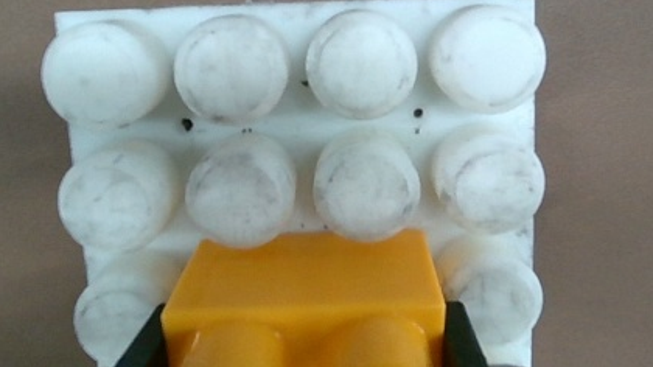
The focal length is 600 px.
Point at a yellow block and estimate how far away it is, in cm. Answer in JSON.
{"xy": [305, 327], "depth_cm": 12.6}
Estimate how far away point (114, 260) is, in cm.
15.3
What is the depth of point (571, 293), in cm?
17.9
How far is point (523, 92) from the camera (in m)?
0.136
